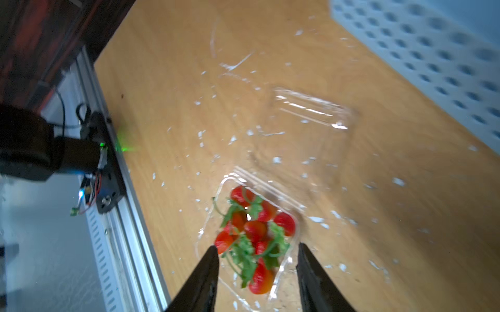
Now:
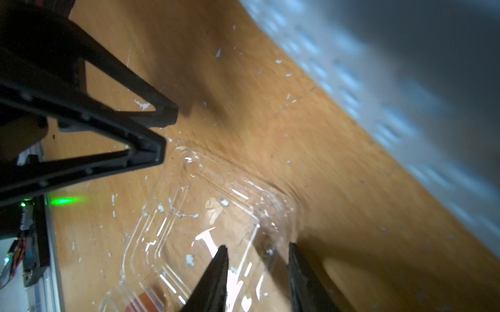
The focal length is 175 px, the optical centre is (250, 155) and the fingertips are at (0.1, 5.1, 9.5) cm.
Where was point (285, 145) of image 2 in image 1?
[347, 85]
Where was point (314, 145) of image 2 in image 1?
[366, 83]
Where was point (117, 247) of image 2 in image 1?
[206, 167]
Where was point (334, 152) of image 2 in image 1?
[378, 86]
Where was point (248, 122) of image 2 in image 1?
[322, 73]
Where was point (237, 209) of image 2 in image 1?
[314, 123]
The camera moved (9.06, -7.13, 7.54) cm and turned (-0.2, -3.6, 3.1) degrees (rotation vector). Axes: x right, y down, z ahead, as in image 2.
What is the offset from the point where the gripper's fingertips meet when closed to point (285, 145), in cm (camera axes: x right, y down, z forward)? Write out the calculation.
Match in image 1: (347, 85)
Lens distortion: small
Corrected for the turn = (347, 85) rotated by (0.2, 3.6, -3.1) degrees = (358, 76)
Shift in x = 358 - 285 = 73 px
Pixels from centre = 358 - 250 = 108 px
Depth = (focal length * move right - pixels from centre * move ahead) / shift = (175 * 9.06 - 108 * 7.54) / 73 = (1585.5 - 814.32) / 73 = 771.18 / 73 = 10.6 cm
Right of the camera = (x - centre x) * depth / focal length = (285 - 250) * 10.6 / 175 = 2.1 cm
Down from the camera = (y - centre y) * depth / focal length = (145 - 155) * 10.6 / 175 = -0.6 cm
Offset = (right, down, depth) - fingertips = (2.1, -0.6, 10.6) - (0.1, 5.1, 9.5) = (2.0, -5.7, 1.1) cm
Between the fingers? no
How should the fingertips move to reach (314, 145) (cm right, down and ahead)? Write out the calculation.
Match in image 1: (366, 83)
Lens distortion: small, but non-square pixels can throw off triangulation
Depth by eye: about 9.6 cm
Right of the camera = (x - centre x) * depth / focal length = (314 - 250) * 9.6 / 175 = 3.5 cm
Down from the camera = (y - centre y) * depth / focal length = (145 - 155) * 9.6 / 175 = -0.5 cm
Offset = (right, down, depth) - fingertips = (3.5, -0.5, 9.6) - (0.1, 5.1, 9.5) = (3.4, -5.6, 0.1) cm
Between the fingers? no
